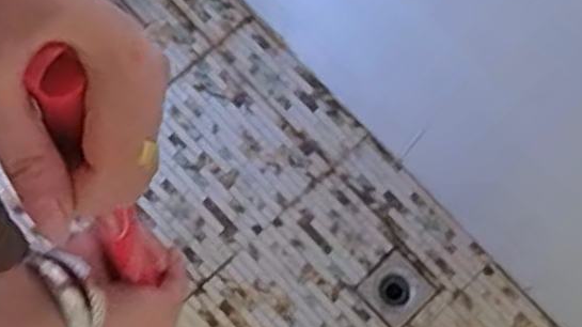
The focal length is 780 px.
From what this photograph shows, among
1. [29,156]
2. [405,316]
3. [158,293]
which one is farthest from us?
[405,316]

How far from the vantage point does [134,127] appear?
29.4 cm

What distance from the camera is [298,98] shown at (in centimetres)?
135.0

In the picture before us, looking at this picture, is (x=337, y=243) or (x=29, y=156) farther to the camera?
(x=337, y=243)

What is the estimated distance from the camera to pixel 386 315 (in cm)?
127.5

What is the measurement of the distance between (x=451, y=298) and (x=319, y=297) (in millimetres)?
217

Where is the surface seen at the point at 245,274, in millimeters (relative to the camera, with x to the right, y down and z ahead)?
(-75, 180, 1270)

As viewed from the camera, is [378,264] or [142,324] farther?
[378,264]

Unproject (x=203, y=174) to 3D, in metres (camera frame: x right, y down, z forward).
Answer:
(-0.146, 0.019, 1.305)

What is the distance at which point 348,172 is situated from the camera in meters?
1.32

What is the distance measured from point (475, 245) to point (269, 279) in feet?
1.15

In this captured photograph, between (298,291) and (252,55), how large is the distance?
41.4cm

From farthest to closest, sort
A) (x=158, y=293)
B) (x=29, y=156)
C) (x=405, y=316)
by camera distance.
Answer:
(x=405, y=316)
(x=158, y=293)
(x=29, y=156)

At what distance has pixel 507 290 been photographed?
4.243ft

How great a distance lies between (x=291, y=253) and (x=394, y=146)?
0.25 meters

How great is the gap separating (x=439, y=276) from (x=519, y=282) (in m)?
0.13

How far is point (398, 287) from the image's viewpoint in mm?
1292

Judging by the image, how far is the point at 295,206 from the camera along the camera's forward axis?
1.31 metres

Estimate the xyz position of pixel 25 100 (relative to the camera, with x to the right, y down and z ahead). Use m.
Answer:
(-0.094, -0.022, 0.276)

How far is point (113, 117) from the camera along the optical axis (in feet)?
0.94

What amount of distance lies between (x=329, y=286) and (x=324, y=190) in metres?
0.16

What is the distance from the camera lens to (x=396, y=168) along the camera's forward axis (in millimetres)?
1327

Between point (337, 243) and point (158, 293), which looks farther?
point (337, 243)
